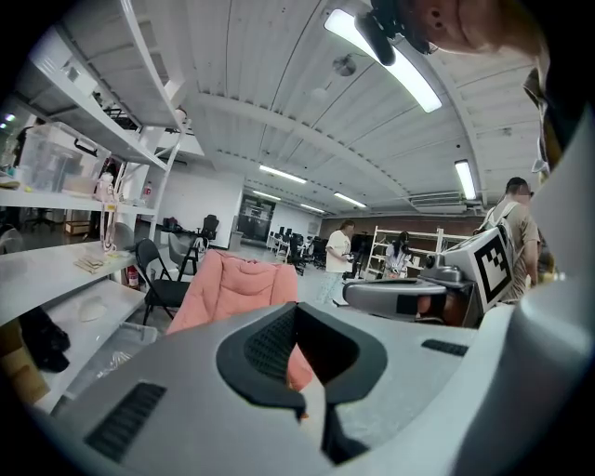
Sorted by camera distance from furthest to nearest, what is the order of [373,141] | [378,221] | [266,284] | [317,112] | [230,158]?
[378,221] → [230,158] → [373,141] → [317,112] → [266,284]

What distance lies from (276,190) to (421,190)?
471.0 cm

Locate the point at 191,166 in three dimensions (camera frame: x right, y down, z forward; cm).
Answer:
(-350.0, -232.7, 381.1)

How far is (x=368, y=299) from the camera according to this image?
0.429 feet

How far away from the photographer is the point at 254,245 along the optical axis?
5.70m

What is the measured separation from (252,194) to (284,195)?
1.29 meters

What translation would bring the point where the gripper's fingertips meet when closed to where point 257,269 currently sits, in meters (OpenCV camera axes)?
(-0.269, 0.174, 0.820)

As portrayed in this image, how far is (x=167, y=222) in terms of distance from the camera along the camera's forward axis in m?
3.62

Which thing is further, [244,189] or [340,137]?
[244,189]

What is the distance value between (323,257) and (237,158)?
4661 mm

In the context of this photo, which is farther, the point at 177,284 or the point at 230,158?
the point at 230,158

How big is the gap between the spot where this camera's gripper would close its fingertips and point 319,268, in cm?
556.1

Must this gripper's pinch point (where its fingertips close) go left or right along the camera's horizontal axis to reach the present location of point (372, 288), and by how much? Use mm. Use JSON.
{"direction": "right", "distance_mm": 70}

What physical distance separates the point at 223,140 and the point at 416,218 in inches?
228.36

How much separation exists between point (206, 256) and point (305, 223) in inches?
194.35

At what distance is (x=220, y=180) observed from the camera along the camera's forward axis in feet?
14.25

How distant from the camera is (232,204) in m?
4.65

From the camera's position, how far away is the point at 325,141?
7.074 ft

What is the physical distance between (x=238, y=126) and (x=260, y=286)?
2.96m

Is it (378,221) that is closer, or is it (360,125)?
(360,125)

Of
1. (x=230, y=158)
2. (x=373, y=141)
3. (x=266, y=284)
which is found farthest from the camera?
(x=230, y=158)

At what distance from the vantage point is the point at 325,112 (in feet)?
5.35

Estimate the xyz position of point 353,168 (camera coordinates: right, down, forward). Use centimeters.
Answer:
(134.3, -157.3, 296.9)

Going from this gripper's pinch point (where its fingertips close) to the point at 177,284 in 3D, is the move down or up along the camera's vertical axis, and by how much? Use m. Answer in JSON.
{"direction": "down", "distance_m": 0.408}

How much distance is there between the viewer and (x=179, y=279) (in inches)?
48.35

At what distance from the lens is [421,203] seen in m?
2.94

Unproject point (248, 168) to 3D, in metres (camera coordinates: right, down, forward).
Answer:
(-1.555, -2.208, 4.227)
